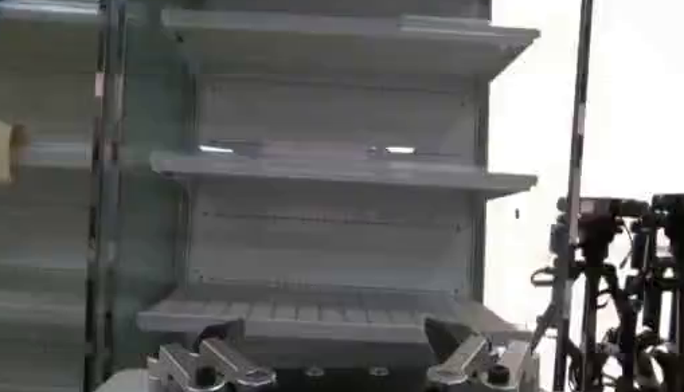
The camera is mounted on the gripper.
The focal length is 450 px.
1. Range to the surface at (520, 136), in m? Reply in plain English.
The estimated depth of the surface at (520, 136) from the camera is 1.607 m.
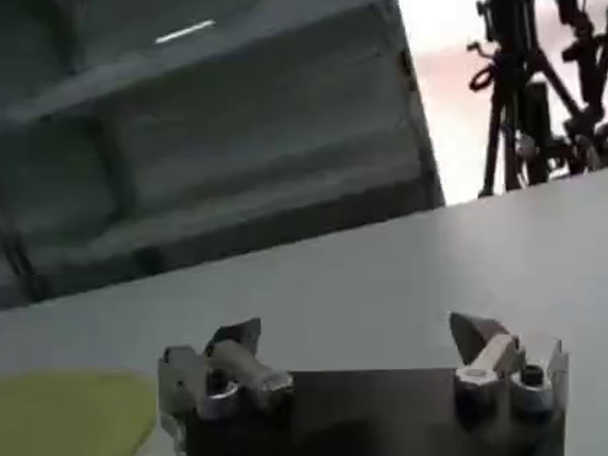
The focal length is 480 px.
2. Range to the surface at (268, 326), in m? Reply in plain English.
The estimated depth of the surface at (268, 326) from the camera is 0.422 m.
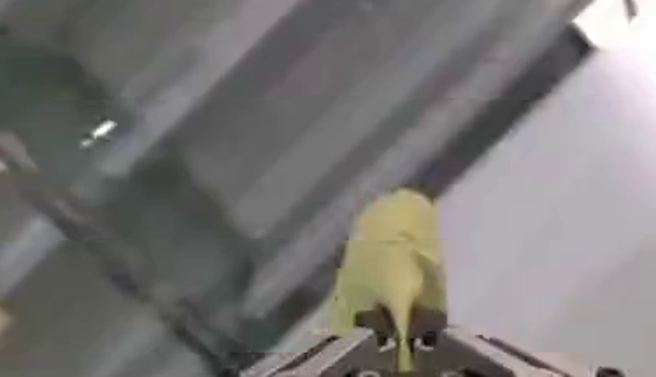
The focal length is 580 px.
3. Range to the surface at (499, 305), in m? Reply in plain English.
The estimated depth of the surface at (499, 305) from the camera is 0.364 m.
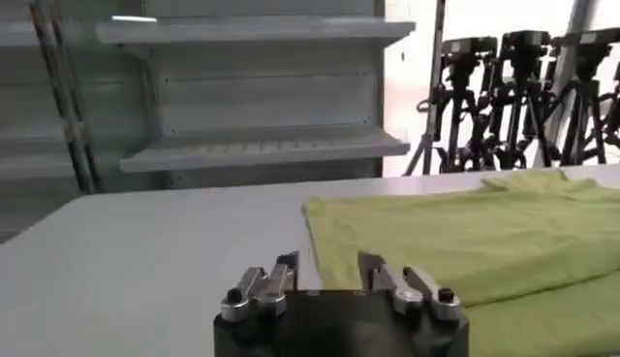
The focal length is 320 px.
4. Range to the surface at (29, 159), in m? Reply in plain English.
The estimated depth of the surface at (29, 159) from the camera is 0.990 m.
